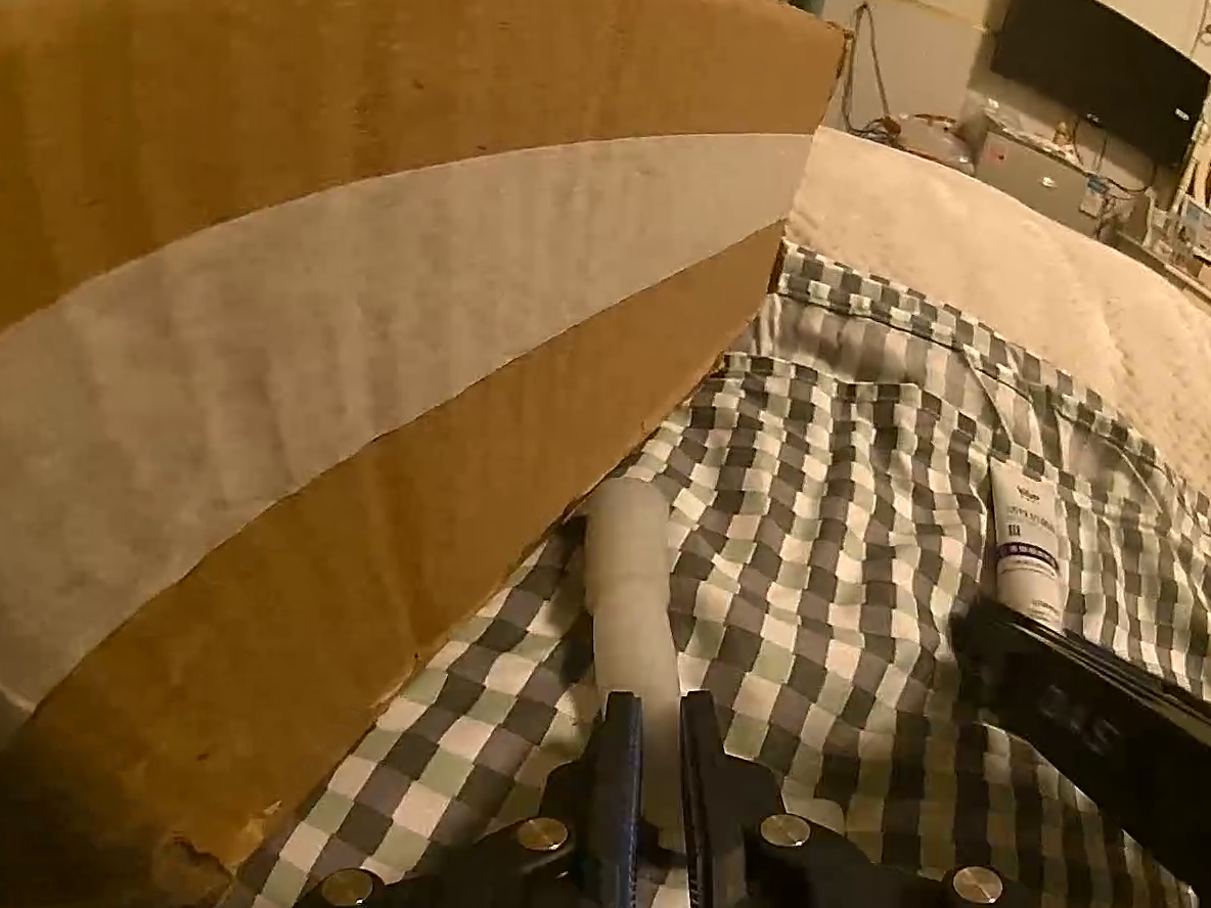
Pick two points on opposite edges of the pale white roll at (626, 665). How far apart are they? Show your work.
Real size: about 1.9 cm
Edges: (594, 668), (677, 662)
Size in pixels = sqrt((677 - 594)^2 + (668 - 662)^2) = 83 px
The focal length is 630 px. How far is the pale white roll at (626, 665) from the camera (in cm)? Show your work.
Distance from the camera = focal length * real size / size in pixels = 630 * 1.9 / 83 = 14.4 cm
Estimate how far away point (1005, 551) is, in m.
0.19
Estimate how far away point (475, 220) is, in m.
0.06
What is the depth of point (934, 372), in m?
0.23
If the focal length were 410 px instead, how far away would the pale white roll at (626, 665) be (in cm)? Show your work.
Distance from the camera = focal length * real size / size in pixels = 410 * 1.9 / 83 = 9.4 cm
